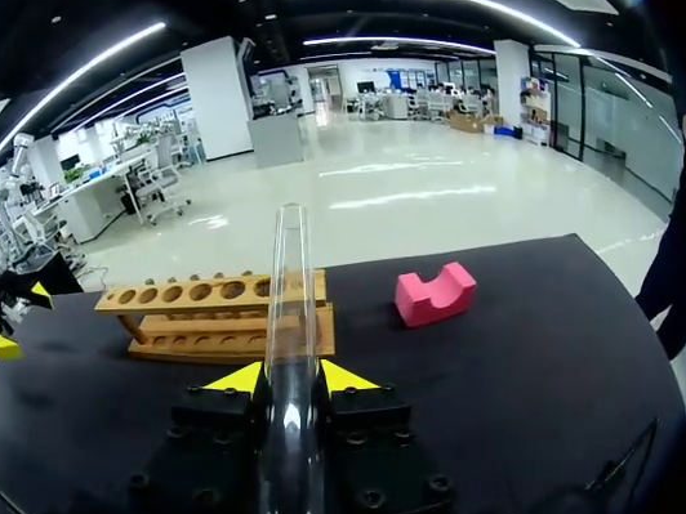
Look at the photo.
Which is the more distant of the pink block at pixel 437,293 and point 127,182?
Point 127,182 is deeper.
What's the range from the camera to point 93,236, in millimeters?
2413 millimeters from the camera.
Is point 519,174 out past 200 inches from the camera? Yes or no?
No
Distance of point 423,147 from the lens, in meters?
That's 3.918 meters.
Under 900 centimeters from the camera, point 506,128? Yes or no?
Yes
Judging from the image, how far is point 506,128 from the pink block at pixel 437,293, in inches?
Close to 256.4 inches.
